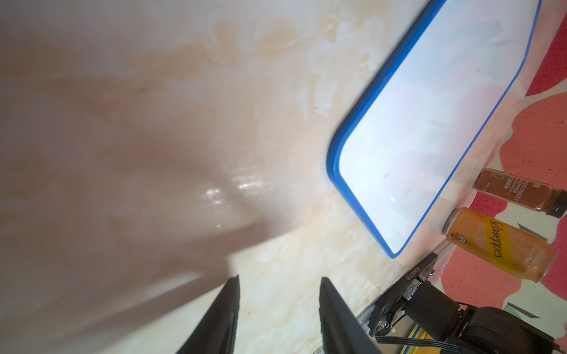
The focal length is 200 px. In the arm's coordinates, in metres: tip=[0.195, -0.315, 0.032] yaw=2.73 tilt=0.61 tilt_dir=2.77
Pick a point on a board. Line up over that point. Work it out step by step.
Board: pixel (430, 122)
Where the gripper would land: (263, 262)
Error right in the picture ≈ 0.147 m
Error up in the picture ≈ 0.053 m
Picture right, in the arm's axes = (cos(yaw), sin(yaw)) = (cos(2.73), sin(2.73)) = (-0.916, 0.400)
Picture up, in the arm's axes = (-sin(yaw), cos(yaw)) = (-0.400, -0.916)
Move = error right × picture right + error up × picture up = 0.147 × (-0.916, 0.400) + 0.053 × (-0.400, -0.916) = (-0.156, 0.010) m
New position = tip + move = (0.195, -0.315) + (-0.156, 0.010) = (0.039, -0.305) m
Distance to move = √((-0.156)² + 0.010²) = 0.156 m
Lined up already (within 0.02 m)? 0.156 ≥ 0.02, so no
